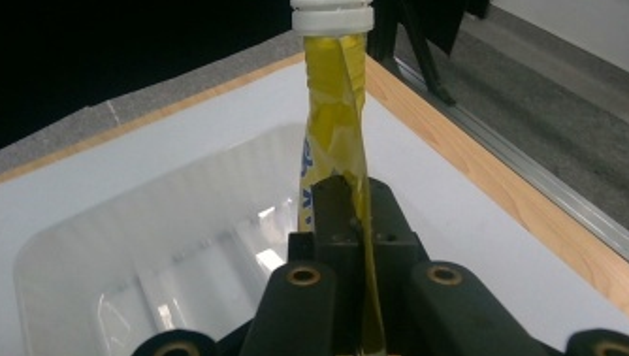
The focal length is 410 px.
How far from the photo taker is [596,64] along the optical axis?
4.803ft

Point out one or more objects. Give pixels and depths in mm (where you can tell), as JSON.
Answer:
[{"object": "tub", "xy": [147, 262], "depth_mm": 348}, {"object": "pouch", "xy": [334, 159]}]

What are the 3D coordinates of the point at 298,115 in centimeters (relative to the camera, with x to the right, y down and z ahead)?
(-1.9, -7.2, 48.0)

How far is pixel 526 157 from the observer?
1287 mm

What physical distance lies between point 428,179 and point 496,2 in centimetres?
160.3

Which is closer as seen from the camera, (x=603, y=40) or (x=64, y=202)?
(x=64, y=202)

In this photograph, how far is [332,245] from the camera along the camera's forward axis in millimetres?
78

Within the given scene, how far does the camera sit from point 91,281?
324 mm

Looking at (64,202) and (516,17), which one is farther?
(516,17)

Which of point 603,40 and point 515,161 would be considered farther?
point 603,40

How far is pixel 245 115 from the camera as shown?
48.2cm

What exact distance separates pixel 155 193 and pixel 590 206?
4.097 ft

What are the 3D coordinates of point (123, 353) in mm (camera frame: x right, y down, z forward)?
(-149, 137, 314)

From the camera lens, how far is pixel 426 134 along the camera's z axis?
18.80 inches

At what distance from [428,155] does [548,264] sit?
0.153 meters

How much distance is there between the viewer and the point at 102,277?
0.331m

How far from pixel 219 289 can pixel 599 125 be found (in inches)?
57.98

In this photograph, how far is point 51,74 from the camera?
111.5 centimetres
